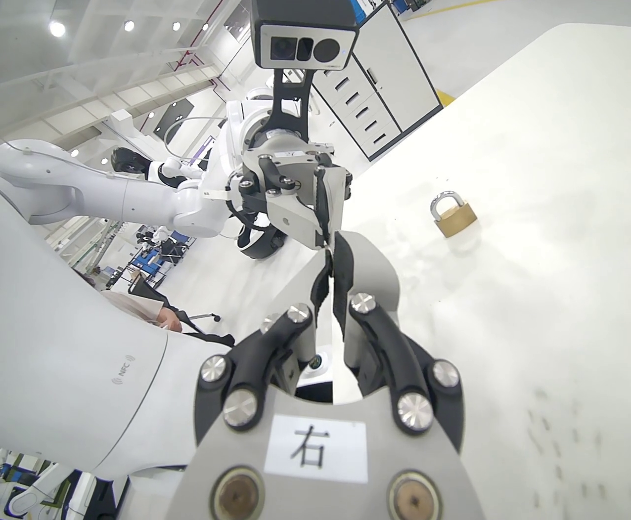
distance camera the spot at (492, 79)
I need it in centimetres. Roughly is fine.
It's roughly 40cm from the lens.
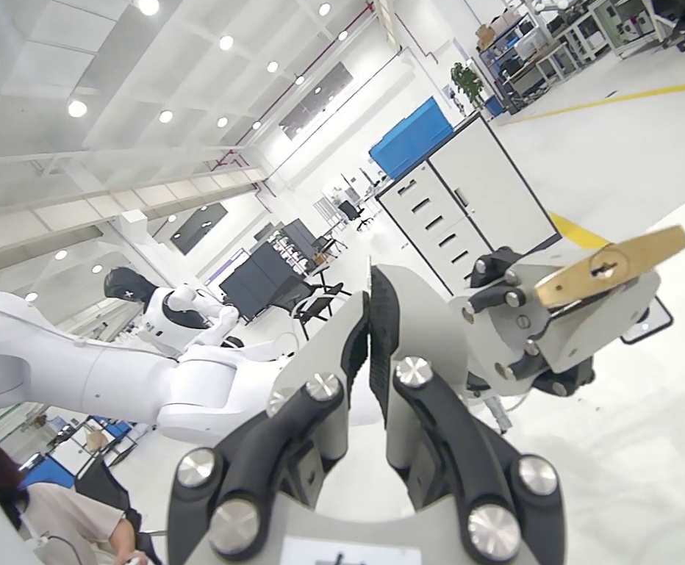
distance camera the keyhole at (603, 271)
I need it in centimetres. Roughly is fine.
It's roughly 14cm from the lens.
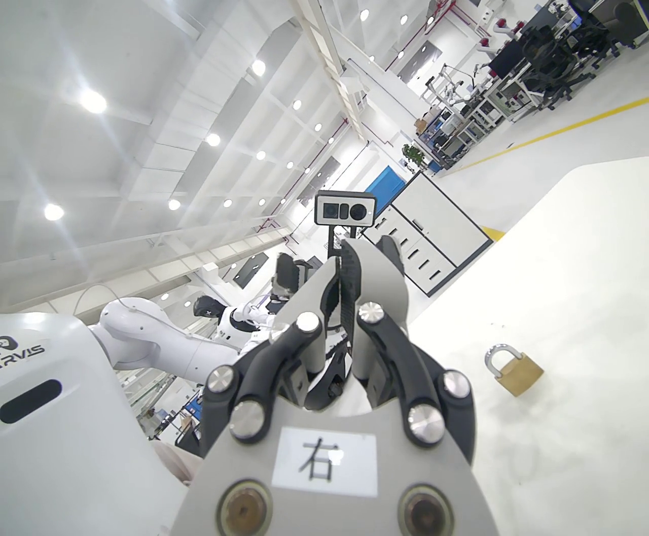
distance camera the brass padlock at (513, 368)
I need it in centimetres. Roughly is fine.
It's roughly 26cm from the lens.
